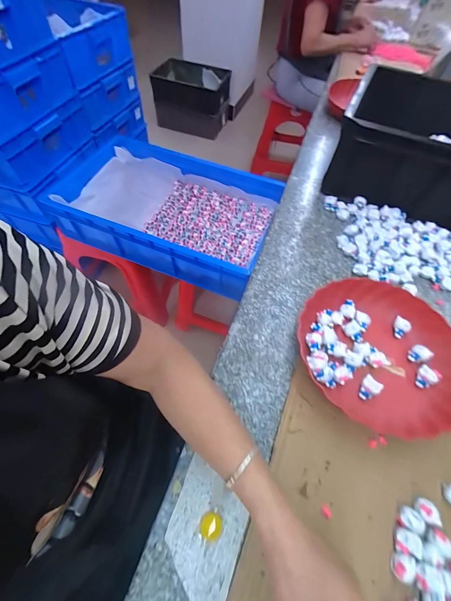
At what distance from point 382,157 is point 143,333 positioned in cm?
60.1

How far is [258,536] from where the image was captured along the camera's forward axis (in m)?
0.309

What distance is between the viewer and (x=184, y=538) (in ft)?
1.002

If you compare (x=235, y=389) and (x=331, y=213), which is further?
(x=331, y=213)

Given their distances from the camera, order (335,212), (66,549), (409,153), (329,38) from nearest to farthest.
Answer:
(66,549) → (409,153) → (335,212) → (329,38)

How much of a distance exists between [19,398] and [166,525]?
243mm

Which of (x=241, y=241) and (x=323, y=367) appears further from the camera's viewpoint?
(x=241, y=241)

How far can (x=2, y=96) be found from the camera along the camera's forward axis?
2.421 ft

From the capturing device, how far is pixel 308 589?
214mm

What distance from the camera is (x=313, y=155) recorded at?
2.583 feet

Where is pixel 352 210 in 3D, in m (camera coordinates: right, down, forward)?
(0.301, -0.214, 0.626)

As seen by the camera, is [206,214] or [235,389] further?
[206,214]

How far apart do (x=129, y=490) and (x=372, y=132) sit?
77.6 centimetres

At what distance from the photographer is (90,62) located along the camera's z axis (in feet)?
3.312

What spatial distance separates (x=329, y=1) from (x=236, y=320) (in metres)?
1.772

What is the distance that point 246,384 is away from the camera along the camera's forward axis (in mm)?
409

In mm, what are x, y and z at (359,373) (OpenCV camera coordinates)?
(212, 115, 416)

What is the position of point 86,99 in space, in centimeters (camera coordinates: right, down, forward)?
(-54.6, -78.8, 103.7)

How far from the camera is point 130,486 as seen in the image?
41.9 cm

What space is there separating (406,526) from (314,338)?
0.800 feet

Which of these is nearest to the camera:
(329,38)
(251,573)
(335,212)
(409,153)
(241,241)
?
(251,573)

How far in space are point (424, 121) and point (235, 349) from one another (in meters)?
0.793

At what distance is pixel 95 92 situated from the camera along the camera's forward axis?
3.510 ft
